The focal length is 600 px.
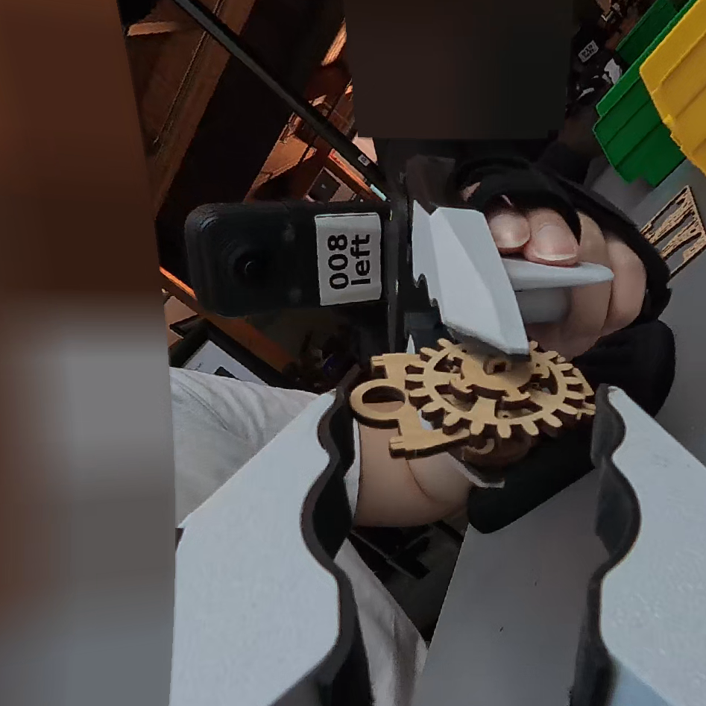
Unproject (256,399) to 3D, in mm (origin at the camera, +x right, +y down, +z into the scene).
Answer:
(-66, 39, 471)

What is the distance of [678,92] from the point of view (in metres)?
0.394

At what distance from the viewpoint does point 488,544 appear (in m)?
0.386

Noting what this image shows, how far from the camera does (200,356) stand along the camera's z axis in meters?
1.017

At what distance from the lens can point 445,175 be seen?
20.2 centimetres

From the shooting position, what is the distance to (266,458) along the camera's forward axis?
0.110 metres

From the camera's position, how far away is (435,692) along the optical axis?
31.1 cm

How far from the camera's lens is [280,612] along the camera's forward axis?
0.252ft

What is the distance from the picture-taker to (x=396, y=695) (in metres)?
0.350

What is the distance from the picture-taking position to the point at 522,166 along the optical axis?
0.229 metres
